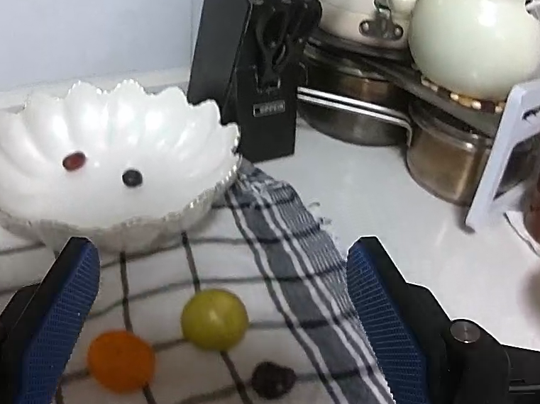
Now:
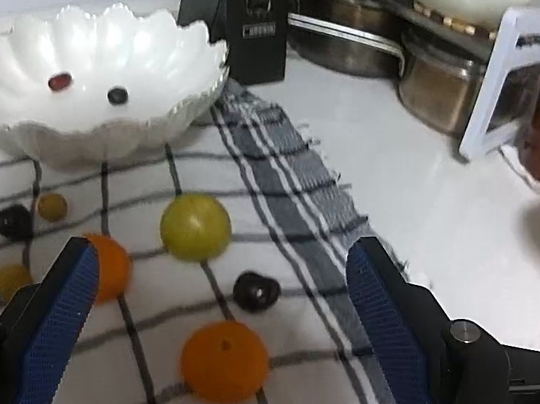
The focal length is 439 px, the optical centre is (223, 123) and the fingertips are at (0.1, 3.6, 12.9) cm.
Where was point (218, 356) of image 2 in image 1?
out of view
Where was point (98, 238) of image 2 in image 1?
[122, 333]
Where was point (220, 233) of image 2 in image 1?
[238, 327]
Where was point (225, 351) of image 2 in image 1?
out of view
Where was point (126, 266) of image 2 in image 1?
[150, 357]
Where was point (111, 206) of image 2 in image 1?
[131, 296]
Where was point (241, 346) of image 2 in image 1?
out of view
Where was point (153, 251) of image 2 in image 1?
[174, 340]
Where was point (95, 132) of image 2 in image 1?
[115, 231]
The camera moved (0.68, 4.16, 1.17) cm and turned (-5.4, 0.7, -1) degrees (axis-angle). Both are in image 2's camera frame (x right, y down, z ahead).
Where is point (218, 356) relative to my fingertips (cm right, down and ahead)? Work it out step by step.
In image 1: out of view, so can't triangulate
Depth ~ 19.7 cm
Right of the camera ~ -0.3 cm
Down from the camera ~ 11.7 cm
From the fingertips = (right, down, depth) - fingertips = (-0.3, 11.7, 19.7) - (0.1, 3.6, 12.9) = (-0.4, 8.1, 6.8) cm
Between the fingers? no
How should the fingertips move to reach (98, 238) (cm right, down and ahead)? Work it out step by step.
In image 1: (122, 333)
Lens distortion: too large to triangulate
Depth ~ 25.9 cm
Right of the camera ~ -7.8 cm
Down from the camera ~ 7.2 cm
From the fingertips = (right, down, depth) - fingertips = (-7.8, 7.2, 25.9) - (0.1, 3.6, 12.9) = (-7.9, 3.6, 13.0) cm
Between the fingers? no
